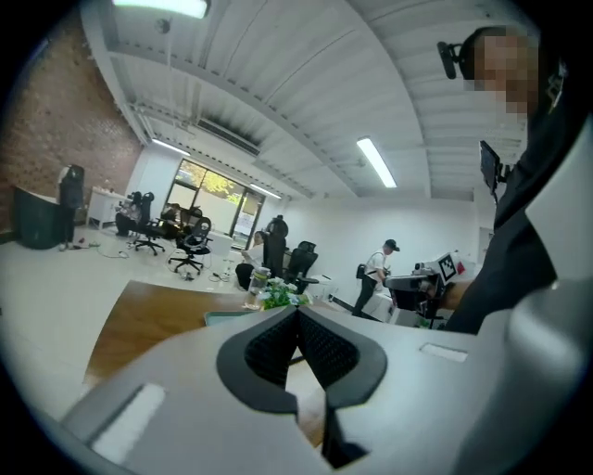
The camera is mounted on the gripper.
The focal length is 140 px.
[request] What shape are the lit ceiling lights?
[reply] They are long, narrow rectangular strips.
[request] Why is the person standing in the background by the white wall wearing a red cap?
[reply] The cap that person is wearing is actually dark, not red.
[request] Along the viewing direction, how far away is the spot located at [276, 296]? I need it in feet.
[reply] 1.3
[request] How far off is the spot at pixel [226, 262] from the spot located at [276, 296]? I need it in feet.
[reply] 11.7
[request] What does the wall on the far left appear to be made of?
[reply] It appears to be made of reddish-brown brick.
